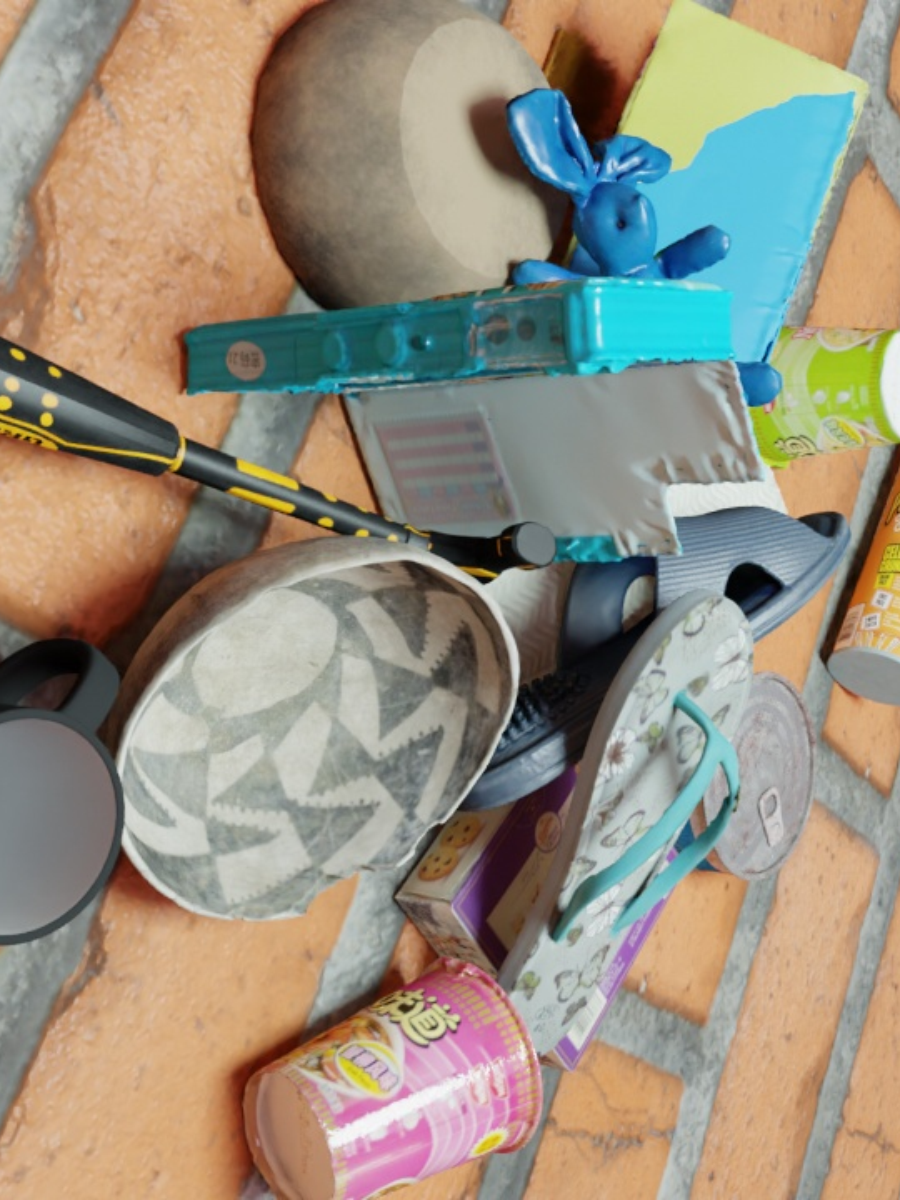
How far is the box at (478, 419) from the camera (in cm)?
64.1
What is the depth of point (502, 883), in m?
0.806
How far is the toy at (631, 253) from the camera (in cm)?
72.8
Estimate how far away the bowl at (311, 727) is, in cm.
64.1
